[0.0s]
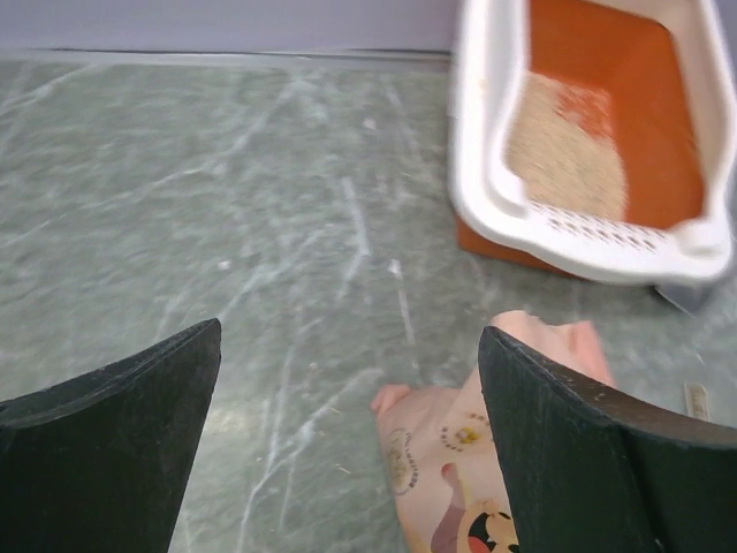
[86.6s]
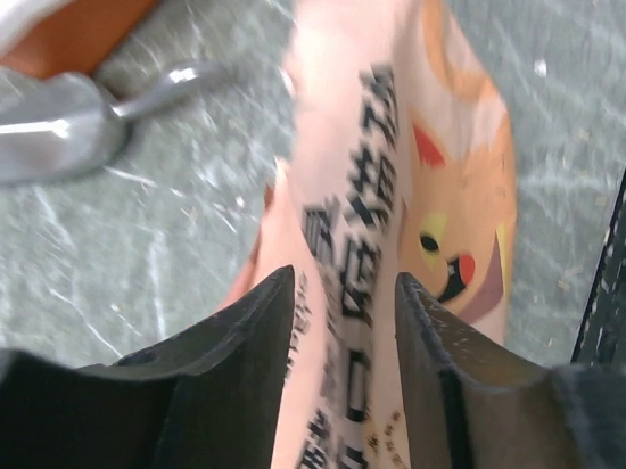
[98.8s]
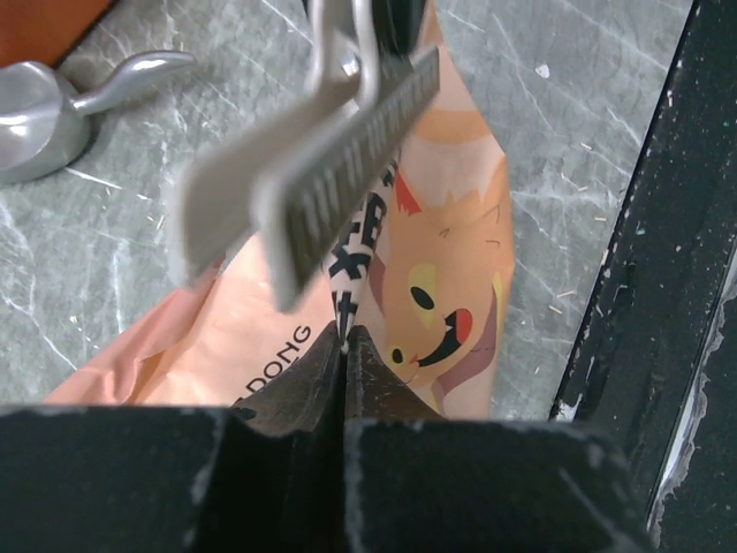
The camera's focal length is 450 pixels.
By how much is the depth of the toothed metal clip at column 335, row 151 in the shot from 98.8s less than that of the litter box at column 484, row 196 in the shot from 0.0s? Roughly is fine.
327mm
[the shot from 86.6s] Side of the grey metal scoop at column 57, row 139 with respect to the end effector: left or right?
Left
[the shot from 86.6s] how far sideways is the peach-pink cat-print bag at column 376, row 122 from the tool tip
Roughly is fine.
10mm right
